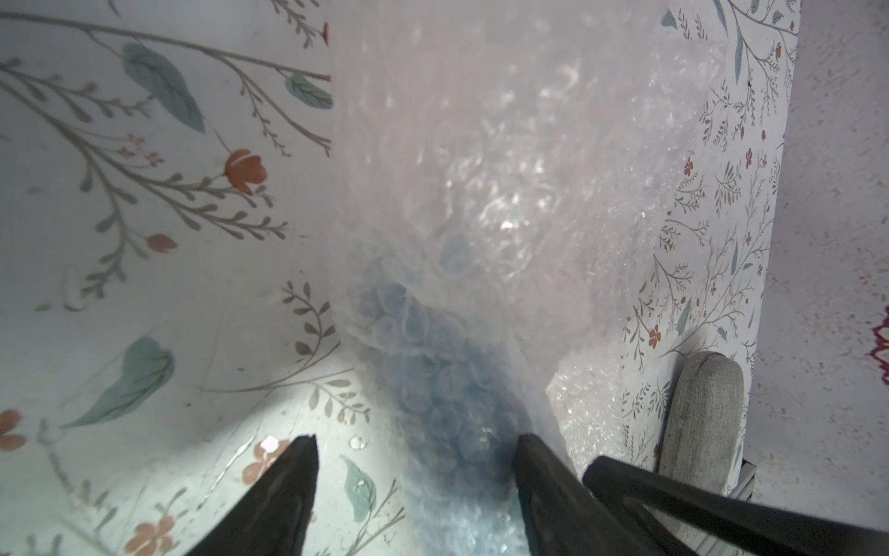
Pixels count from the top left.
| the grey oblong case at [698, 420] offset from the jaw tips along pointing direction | 0.116 m |
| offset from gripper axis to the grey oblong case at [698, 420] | 0.229 m right and 0.128 m down |
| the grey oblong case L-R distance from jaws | 0.229 m right |
